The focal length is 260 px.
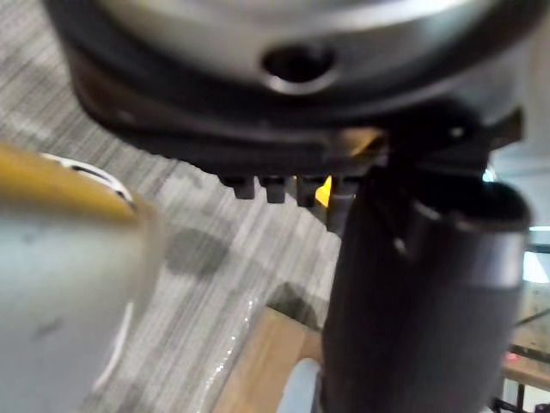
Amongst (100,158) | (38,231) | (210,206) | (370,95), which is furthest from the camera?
(210,206)

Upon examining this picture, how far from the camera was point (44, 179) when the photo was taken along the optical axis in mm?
113

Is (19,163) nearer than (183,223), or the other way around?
(19,163)

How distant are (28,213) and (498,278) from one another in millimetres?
143

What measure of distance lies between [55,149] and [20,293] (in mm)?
588

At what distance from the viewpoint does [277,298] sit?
83.5 centimetres

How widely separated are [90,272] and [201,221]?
566 millimetres

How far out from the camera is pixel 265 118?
4.8 centimetres

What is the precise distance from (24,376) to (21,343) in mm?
19

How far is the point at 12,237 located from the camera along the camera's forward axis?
89 millimetres

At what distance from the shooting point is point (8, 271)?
8.9 cm

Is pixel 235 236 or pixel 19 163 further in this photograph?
pixel 235 236

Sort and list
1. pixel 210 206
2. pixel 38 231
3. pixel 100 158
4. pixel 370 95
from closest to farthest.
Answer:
pixel 370 95 < pixel 38 231 < pixel 100 158 < pixel 210 206

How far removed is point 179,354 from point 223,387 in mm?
148

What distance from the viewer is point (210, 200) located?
692 millimetres

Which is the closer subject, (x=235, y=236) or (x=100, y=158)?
(x=100, y=158)

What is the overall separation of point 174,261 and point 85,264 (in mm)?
557

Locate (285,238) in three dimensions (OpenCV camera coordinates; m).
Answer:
(-0.005, 0.060, 0.849)

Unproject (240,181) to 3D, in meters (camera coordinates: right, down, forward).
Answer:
(-0.027, -0.022, 0.146)

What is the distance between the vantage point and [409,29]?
0.039m

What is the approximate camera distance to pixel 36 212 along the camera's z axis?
99mm

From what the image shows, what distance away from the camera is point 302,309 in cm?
90.7

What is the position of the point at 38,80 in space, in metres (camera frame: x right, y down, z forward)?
(-0.496, -0.279, 0.493)
